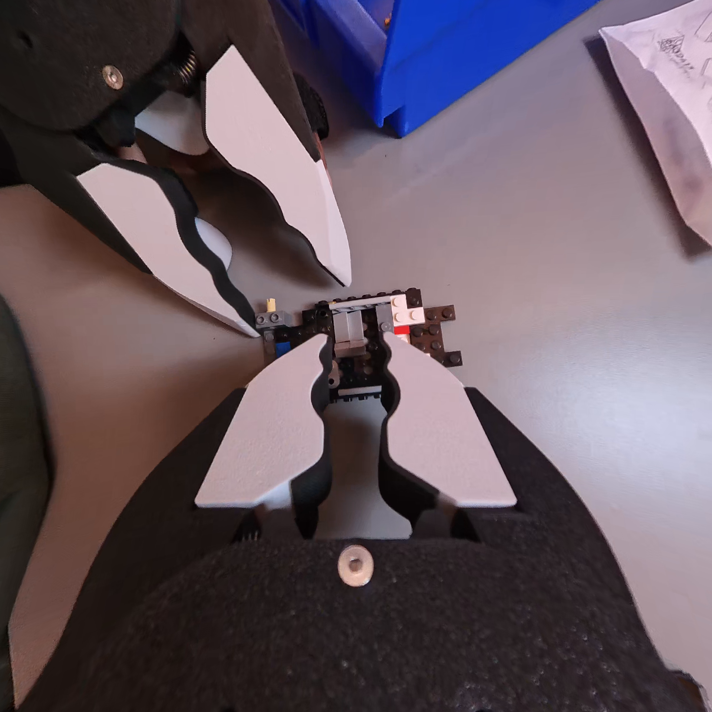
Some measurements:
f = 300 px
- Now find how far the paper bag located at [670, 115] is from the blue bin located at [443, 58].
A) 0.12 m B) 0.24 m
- A
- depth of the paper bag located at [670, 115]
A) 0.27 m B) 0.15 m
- B
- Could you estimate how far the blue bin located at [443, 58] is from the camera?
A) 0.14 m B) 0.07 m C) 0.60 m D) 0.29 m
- A
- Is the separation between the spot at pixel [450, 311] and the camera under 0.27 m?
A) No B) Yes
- B
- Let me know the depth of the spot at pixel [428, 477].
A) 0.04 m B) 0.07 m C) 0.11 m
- B
